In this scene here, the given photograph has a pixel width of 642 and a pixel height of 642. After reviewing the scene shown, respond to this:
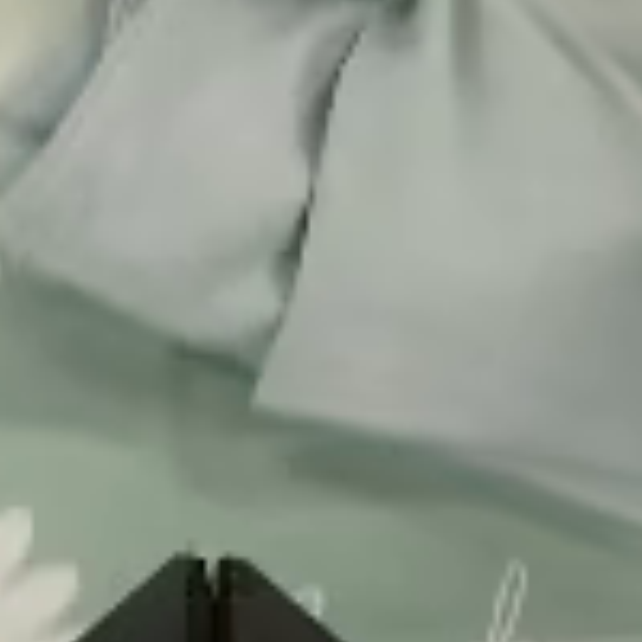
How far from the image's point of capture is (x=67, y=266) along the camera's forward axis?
41.2 cm

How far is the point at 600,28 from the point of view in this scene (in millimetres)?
498

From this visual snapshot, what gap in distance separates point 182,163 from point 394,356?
82mm

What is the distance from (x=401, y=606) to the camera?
436mm

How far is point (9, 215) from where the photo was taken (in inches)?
16.04

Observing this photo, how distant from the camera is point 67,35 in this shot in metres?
0.424

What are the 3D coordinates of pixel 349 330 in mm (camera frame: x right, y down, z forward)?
(8, 3, 441)

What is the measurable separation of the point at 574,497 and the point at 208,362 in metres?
0.122

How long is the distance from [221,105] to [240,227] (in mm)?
35

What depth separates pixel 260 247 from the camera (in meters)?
0.436

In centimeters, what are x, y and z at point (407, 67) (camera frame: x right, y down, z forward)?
(2.5, -7.5, 46.1)

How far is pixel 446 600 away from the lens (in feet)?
1.452

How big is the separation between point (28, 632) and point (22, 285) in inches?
3.57

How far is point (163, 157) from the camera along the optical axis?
0.427m

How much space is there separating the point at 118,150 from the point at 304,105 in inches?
2.31

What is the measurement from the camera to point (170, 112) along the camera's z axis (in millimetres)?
429

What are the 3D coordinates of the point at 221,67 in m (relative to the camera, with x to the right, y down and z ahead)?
(-0.028, -0.072, 0.438)

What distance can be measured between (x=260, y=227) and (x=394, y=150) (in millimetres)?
49
